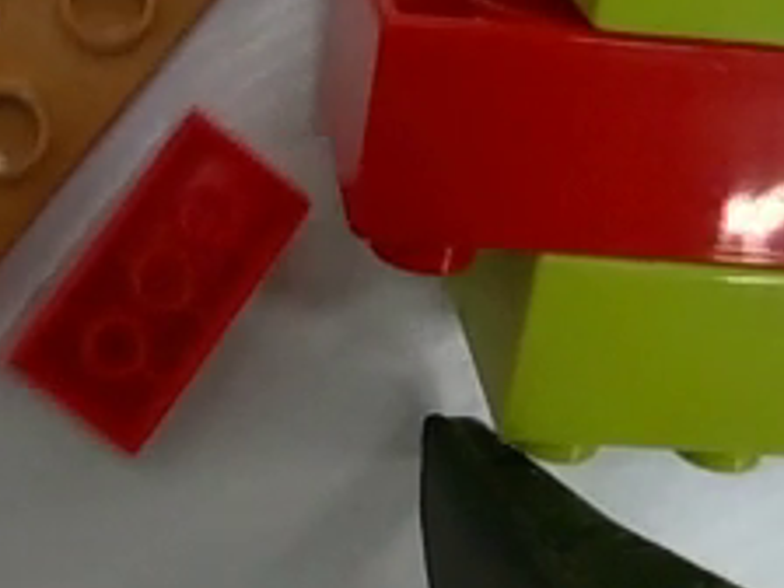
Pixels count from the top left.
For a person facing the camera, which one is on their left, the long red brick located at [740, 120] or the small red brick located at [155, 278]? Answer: the long red brick
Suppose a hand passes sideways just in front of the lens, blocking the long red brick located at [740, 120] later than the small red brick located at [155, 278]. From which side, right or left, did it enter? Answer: left
